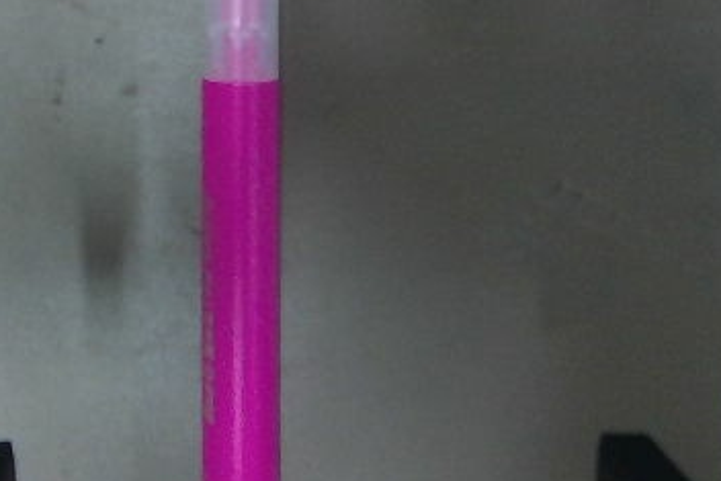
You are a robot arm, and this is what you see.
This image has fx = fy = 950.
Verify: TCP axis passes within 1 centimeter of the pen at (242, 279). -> No
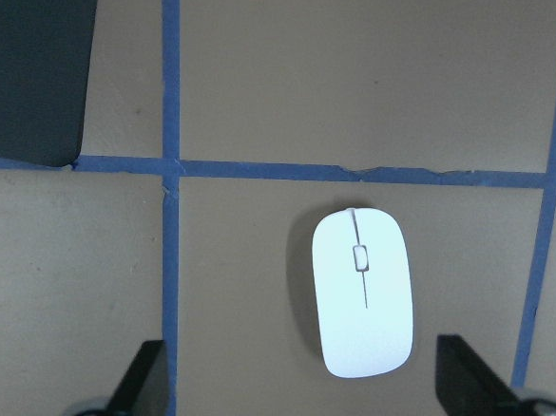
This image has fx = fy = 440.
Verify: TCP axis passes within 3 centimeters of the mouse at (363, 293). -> No
